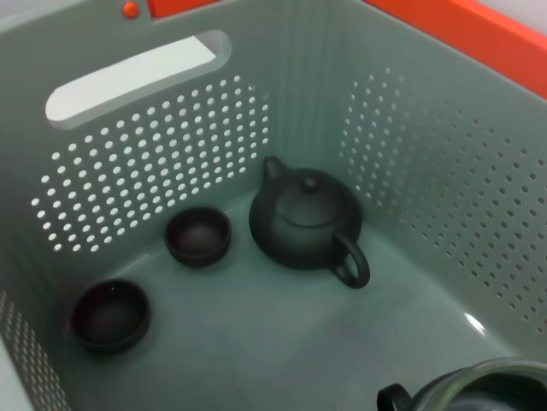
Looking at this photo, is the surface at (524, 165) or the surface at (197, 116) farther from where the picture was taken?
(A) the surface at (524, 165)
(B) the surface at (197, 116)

B

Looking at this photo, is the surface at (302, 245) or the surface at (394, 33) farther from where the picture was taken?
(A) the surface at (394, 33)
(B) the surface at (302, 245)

B

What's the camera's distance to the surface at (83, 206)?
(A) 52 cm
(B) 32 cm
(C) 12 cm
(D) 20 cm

B

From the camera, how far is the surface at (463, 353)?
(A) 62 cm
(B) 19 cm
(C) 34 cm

C

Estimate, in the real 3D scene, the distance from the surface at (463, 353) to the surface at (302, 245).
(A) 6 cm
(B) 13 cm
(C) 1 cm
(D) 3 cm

B

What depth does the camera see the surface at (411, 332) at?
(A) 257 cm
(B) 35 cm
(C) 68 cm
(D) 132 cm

B

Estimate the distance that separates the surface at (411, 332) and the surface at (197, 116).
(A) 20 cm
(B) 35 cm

A

